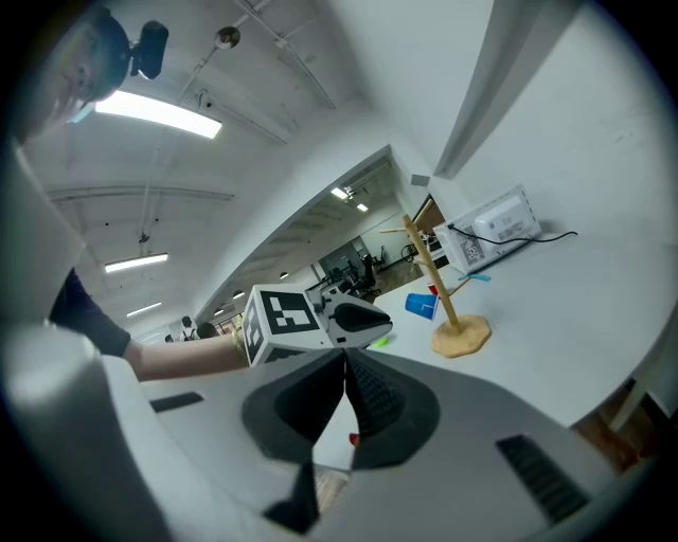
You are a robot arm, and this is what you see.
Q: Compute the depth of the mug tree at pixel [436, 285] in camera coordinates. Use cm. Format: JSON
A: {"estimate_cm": 34.4}
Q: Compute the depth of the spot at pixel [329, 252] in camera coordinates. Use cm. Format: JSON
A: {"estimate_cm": 520.2}
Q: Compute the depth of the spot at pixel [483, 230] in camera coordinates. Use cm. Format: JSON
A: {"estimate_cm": 51.9}
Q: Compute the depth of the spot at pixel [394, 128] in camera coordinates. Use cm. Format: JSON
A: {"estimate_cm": 152.4}
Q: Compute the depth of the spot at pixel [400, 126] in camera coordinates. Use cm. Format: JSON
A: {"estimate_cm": 136.5}
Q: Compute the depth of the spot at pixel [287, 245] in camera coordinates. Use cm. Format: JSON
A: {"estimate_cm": 473.8}
